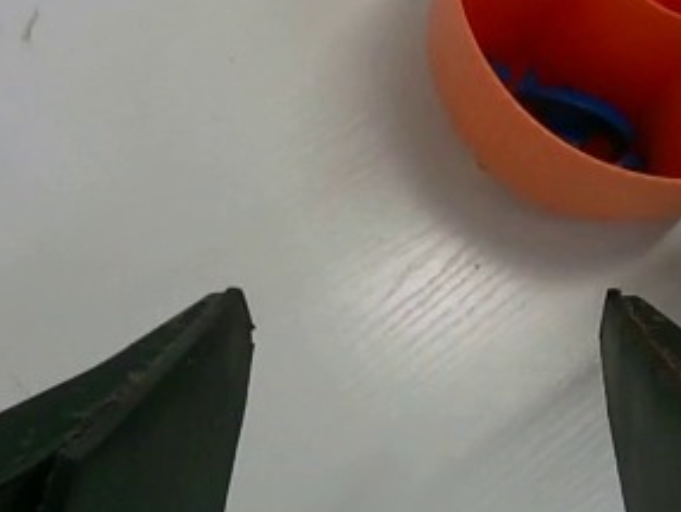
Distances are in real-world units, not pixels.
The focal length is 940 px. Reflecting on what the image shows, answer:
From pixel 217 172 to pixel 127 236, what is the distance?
4.1 centimetres

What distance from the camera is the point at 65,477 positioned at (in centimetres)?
8.8

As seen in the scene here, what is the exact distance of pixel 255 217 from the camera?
0.368m

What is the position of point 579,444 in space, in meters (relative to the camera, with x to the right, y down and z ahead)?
(0.093, 0.073, 0.356)

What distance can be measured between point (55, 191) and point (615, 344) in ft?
0.904

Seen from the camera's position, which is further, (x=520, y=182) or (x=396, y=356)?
(x=396, y=356)

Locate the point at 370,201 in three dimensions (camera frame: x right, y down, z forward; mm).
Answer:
(12, -22, 370)

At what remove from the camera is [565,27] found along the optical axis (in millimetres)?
308

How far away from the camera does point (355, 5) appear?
1.258 ft

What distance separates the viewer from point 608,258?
1.209 ft

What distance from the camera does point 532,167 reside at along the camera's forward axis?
316 millimetres

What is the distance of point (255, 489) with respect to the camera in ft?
1.150

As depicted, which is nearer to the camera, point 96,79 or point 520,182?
point 520,182

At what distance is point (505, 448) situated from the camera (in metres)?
0.355

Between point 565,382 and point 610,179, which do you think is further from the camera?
point 565,382

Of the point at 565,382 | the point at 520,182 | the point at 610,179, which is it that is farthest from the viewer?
the point at 565,382

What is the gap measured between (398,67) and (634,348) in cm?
27.3

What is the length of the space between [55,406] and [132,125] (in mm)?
282

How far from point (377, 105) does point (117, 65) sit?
0.337ft

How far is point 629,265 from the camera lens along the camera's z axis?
0.368 meters

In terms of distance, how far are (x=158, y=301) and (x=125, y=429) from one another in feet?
0.864

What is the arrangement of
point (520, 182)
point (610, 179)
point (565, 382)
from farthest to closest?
point (565, 382) > point (520, 182) > point (610, 179)

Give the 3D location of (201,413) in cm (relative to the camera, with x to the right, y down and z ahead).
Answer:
(-1.8, 2.1, 13.0)
